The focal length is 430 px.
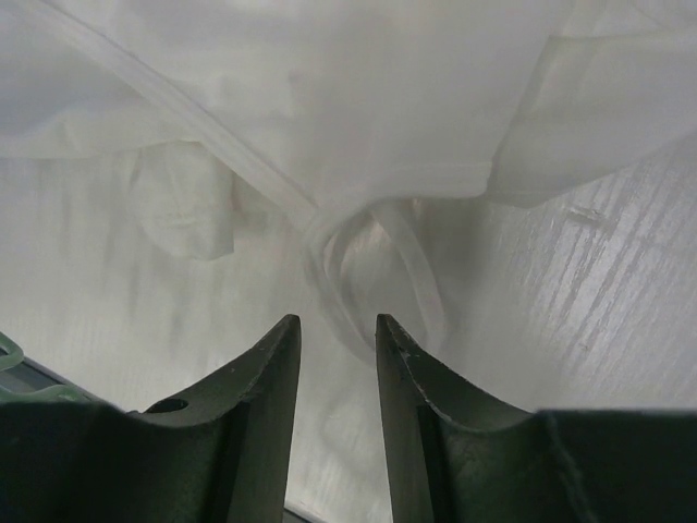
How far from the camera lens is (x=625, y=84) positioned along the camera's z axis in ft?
0.391

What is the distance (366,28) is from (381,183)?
4.4 centimetres

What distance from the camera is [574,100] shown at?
0.382ft

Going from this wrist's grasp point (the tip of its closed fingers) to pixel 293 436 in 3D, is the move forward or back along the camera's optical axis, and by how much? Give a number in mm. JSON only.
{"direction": "forward", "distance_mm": 49}

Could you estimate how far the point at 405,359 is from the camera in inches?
3.97

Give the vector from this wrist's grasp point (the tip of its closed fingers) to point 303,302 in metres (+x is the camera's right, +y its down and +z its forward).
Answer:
(-0.015, -0.005, 0.031)

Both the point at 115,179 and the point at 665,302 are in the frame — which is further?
the point at 115,179

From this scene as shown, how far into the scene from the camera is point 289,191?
0.140m

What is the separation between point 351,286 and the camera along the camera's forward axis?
17.1 cm

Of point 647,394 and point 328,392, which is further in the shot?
point 328,392

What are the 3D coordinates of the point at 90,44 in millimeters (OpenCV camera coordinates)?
(-101, -87, 166)

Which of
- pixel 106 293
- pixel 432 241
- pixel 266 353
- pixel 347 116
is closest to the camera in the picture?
pixel 266 353

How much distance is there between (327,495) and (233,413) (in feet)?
0.516

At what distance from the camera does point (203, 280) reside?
195 millimetres

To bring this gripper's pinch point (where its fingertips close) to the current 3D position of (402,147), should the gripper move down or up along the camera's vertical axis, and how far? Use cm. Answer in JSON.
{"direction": "up", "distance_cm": 5.3}

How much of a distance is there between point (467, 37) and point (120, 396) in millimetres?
237

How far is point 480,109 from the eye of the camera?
4.57 inches

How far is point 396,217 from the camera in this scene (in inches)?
6.24

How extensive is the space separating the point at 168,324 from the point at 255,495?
0.154 m

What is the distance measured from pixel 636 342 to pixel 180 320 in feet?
0.619

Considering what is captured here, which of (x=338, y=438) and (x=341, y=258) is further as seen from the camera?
(x=338, y=438)

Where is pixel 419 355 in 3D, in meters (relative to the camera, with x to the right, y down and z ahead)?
(0.017, 0.022, 0.104)

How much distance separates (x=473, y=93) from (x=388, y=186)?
34 mm

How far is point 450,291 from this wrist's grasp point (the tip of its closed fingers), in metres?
0.044

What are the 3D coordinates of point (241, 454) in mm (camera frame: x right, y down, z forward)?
(-16, 28, 62)

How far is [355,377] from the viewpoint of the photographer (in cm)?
18.0

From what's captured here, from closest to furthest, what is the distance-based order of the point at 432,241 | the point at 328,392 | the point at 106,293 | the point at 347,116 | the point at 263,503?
1. the point at 263,503
2. the point at 347,116
3. the point at 432,241
4. the point at 328,392
5. the point at 106,293
